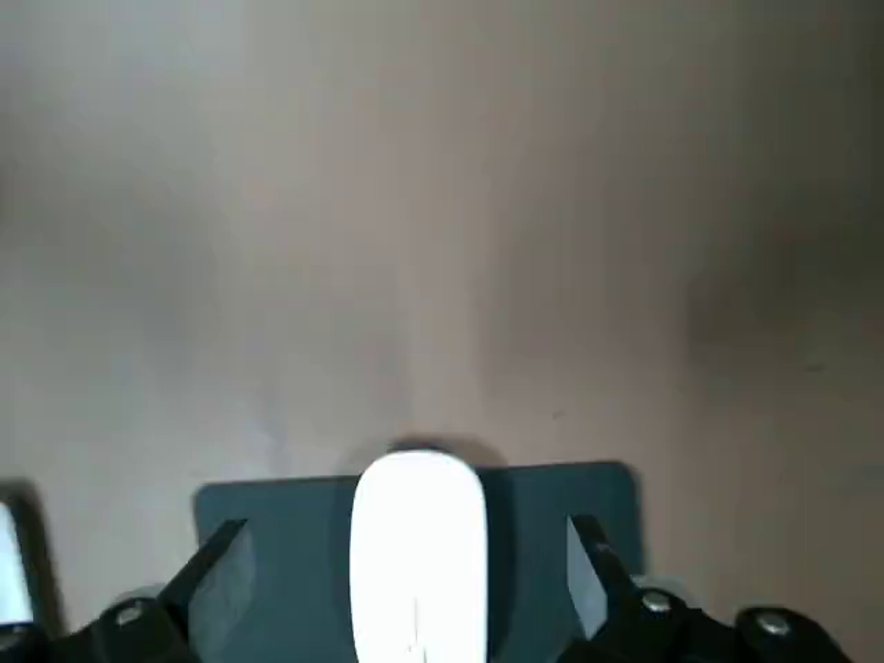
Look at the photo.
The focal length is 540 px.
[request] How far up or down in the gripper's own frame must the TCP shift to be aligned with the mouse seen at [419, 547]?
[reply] For the arm to point straight at the mouse seen at [419, 547], its up/down shift in the tool frame is 1.8 inches down.
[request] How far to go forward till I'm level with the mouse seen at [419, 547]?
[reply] To be level with the mouse seen at [419, 547], the gripper must still advance 2.6 inches.
